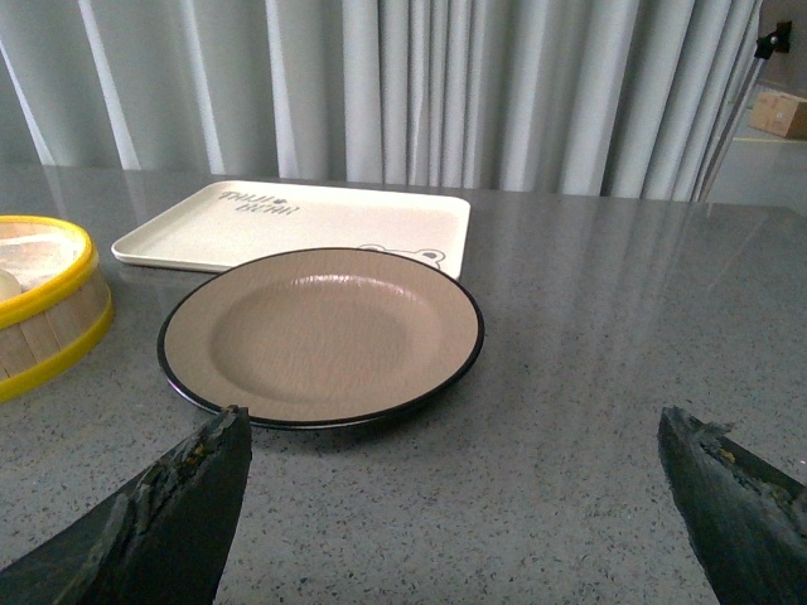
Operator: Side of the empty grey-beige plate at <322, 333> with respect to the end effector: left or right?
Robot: left
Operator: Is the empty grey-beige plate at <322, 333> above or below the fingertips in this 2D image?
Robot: above
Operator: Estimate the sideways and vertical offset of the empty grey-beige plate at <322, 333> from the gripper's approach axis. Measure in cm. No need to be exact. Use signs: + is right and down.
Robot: -7, 14
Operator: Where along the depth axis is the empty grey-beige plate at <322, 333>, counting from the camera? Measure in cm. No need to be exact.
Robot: 39
